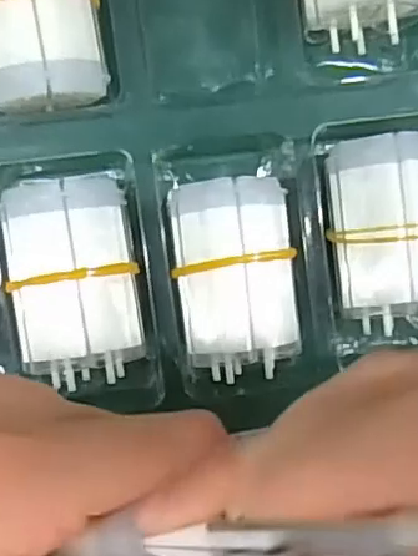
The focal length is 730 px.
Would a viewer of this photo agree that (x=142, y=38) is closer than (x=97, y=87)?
No

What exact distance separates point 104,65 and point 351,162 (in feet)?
0.281

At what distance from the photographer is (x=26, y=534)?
13.3 centimetres

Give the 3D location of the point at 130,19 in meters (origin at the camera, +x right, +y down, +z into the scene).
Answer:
(-0.027, -0.090, 0.260)

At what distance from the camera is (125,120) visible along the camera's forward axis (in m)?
0.265

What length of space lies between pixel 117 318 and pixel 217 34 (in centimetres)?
10.9

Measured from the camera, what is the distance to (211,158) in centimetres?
26.8

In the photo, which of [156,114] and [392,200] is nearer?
[392,200]

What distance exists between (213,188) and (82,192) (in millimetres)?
41

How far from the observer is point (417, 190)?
23.2 cm

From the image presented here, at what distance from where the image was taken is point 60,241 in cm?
22.5

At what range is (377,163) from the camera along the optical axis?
234mm

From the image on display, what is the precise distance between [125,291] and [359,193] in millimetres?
82

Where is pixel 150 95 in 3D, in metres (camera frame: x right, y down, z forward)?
(-0.021, -0.065, 0.265)

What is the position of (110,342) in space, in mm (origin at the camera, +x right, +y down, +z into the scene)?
(-31, 20, 228)

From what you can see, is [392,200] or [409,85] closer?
[392,200]

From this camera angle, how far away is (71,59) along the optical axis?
0.743 ft

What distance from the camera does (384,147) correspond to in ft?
0.769

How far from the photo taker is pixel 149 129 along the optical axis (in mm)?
267

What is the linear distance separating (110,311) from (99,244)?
21 mm

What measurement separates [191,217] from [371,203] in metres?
0.058
